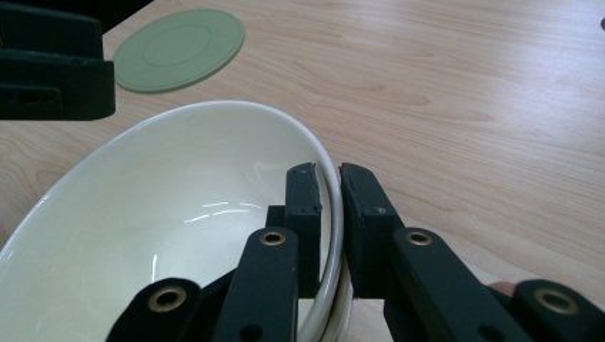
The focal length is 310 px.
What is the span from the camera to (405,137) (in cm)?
24.6

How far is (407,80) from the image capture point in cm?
28.2

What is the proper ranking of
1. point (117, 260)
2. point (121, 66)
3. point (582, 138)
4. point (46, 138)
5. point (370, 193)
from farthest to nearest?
point (121, 66) → point (46, 138) → point (582, 138) → point (117, 260) → point (370, 193)

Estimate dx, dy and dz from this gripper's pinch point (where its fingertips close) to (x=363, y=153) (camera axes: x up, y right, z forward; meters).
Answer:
(0.020, 0.039, 0.130)

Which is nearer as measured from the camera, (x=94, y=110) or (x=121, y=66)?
(x=94, y=110)

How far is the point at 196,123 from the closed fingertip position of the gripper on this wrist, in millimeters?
81

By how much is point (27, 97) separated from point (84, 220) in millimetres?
60

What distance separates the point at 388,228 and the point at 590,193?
0.683ft

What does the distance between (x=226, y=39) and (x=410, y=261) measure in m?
0.356

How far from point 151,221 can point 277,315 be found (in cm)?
14.5

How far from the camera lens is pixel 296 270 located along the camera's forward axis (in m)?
0.061

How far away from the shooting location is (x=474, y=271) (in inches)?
7.20

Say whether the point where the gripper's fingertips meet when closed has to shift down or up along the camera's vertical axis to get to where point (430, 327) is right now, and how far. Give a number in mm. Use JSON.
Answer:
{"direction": "down", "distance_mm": 20}

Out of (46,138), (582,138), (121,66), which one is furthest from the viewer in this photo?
(121,66)

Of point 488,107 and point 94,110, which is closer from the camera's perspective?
point 94,110

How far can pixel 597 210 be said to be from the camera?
0.193 m

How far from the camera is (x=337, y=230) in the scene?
0.088m

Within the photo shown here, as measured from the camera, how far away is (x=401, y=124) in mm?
254

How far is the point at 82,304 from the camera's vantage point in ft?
0.431

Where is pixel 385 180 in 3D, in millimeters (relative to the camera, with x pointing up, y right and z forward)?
(-7, 61, 226)

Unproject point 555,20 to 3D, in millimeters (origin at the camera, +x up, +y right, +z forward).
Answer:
(148, 250, 304)

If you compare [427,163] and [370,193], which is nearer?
[370,193]

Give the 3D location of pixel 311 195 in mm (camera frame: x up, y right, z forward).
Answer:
(-7, 3, 84)

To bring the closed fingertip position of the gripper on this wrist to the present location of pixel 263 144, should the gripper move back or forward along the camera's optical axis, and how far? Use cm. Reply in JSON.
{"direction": "forward", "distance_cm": 4.5}

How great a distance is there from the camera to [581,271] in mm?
176

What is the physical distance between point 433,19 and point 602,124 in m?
0.185

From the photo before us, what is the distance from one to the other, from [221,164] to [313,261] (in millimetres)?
108
